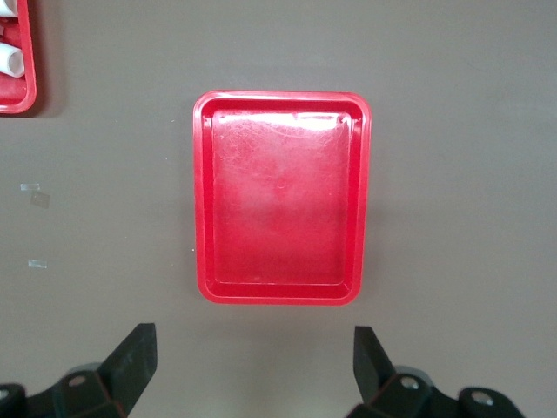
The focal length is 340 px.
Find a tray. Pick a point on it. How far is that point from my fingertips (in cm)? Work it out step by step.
Where the fingertips would meet: at (258, 333), depth ≈ 16.4 cm
Tray: at (281, 157), depth ≈ 53.3 cm
Forward = object depth - fingertip depth = 53.3 - 16.4 = 36.9 cm
Right of the fingertips ≈ 1.2 cm
Down from the fingertips ≈ -14.4 cm
Straight-line distance = √(forward² + right² + down²) = √(36.9² + 1.2² + (-14.4)²) = 39.6 cm
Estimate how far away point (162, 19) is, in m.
0.500
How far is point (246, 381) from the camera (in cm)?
60.5
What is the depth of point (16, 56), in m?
0.479
